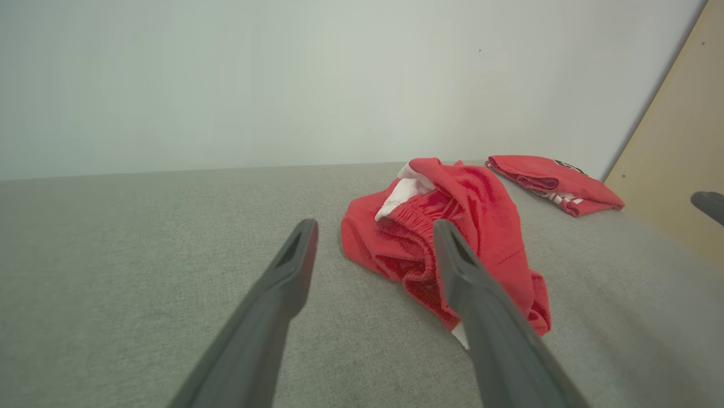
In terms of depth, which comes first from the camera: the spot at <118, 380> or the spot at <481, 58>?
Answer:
The spot at <118, 380>
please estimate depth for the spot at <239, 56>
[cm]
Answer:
49.7 cm
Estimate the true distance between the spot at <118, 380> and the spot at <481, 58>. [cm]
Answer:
81.4 cm
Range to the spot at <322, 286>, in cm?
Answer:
22.7 cm
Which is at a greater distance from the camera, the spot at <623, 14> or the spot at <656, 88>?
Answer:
The spot at <656, 88>
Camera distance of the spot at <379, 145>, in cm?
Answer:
69.0 cm
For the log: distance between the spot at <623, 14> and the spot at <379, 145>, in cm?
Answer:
82.0 cm
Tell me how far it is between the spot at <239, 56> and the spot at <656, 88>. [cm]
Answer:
142.3 cm
